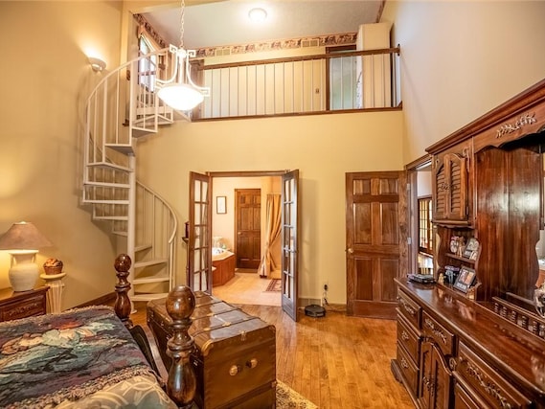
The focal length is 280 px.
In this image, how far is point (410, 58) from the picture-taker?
365 centimetres

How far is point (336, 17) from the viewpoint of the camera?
5203 mm

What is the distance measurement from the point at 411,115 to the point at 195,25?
4.33m

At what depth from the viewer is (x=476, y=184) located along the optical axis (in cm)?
183

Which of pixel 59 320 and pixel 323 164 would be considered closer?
pixel 59 320

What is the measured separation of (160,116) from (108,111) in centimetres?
108

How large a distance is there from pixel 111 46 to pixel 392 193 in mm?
4771

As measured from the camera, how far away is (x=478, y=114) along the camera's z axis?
83.6 inches

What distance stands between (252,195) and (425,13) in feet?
16.5

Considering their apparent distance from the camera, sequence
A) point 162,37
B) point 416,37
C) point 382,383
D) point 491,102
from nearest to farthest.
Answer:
point 491,102
point 382,383
point 416,37
point 162,37

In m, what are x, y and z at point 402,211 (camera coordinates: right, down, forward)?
(1.73, 0.09, 3.83)

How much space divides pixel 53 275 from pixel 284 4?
5273 millimetres

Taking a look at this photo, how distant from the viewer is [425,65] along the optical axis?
3127 mm

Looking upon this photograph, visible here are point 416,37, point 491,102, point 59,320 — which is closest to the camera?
point 59,320

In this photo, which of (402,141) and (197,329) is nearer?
(197,329)

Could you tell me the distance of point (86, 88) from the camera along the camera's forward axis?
12.5 ft

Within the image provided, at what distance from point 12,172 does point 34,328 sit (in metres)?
2.14

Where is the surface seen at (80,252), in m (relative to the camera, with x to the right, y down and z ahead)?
(-2.61, 0.65, 3.69)

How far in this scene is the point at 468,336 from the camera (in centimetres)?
134

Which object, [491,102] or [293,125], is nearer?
[491,102]

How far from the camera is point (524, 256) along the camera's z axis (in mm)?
1676

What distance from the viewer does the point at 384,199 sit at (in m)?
3.91

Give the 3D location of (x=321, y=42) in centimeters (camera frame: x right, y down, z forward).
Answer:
(99, -333, 581)
